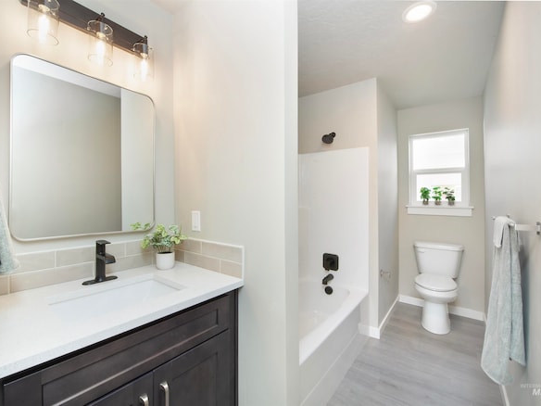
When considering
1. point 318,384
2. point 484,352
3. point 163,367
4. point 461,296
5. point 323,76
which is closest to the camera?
point 163,367

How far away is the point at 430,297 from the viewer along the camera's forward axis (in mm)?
2414

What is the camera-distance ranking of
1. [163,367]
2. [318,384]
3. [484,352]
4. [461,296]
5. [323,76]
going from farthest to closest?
1. [461,296]
2. [323,76]
3. [318,384]
4. [484,352]
5. [163,367]

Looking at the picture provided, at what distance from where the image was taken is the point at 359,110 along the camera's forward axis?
97.1 inches

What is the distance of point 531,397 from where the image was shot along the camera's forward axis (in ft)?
3.36

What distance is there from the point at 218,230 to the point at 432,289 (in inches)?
87.0

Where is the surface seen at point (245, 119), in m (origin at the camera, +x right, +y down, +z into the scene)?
(-0.13, -0.43, 1.27)

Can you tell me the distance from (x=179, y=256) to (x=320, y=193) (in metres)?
1.63

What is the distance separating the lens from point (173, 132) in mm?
1690

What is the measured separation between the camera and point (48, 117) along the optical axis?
118 cm

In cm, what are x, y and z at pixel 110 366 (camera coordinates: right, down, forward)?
(-53, 54, 82)

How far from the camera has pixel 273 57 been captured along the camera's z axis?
1160 mm

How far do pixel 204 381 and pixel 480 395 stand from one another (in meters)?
1.89

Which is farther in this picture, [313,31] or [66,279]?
[313,31]

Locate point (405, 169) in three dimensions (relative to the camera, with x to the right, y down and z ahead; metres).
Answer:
(1.71, -0.43, 3.16)

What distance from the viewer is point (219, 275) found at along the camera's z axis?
1.33 metres

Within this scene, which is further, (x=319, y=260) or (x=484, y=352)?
(x=319, y=260)

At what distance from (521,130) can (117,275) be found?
2.13m

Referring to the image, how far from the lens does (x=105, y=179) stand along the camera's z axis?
1.37 m

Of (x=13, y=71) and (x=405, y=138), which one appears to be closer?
(x=13, y=71)

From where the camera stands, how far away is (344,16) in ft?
5.16

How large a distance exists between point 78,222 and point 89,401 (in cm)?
83

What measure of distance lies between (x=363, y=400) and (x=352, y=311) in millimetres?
591
